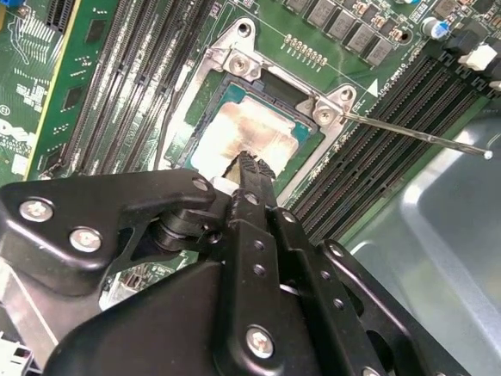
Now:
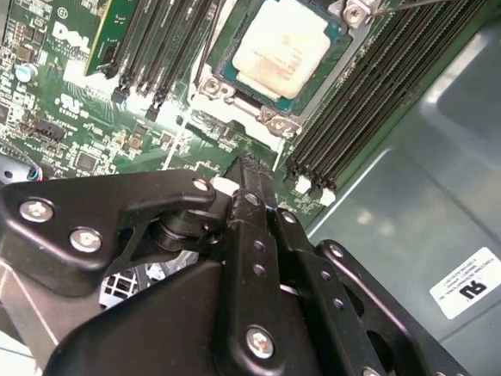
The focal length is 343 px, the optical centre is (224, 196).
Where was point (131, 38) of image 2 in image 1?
[81, 133]
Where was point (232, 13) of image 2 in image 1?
[189, 111]
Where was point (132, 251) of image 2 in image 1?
on the gripper
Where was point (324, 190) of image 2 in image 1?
hidden
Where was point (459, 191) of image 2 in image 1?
[433, 325]
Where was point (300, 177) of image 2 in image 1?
hidden
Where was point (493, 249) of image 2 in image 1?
out of view
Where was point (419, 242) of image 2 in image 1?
hidden
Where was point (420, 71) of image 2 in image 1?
[401, 166]
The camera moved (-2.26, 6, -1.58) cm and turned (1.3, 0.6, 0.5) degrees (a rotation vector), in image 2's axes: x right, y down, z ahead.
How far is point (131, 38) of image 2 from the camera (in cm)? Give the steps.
Match in image 1: (81, 133)
Lens distortion: small
Without the rotation = (81, 133) rotated by (-1.3, -0.6, -0.5) degrees = (77, 142)
Shift in y = 142 − 38 = 104 px
Pixels from centre = 142 − 196 = -54 px
Depth = (focal length × move down − pixels from centre × move ahead) / shift = (343 × 6 − (-54) × (-1.58)) / 104 = (2058 − 85.32) / 104 = 1972.68 / 104 = 19.0 cm
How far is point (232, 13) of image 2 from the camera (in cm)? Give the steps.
Match in image 1: (189, 111)
Lens distortion: small
Without the rotation = (189, 111) rotated by (-1.3, -0.6, -0.5) degrees = (185, 119)
Shift in y = 119 − 13 = 106 px
Pixels from centre = 119 − 196 = -77 px
Depth = (focal length × move down − pixels from centre × move ahead) / shift = (343 × 6 − (-77) × (-1.58)) / 106 = (2058 − 121.66) / 106 = 1936.34 / 106 = 18.3 cm
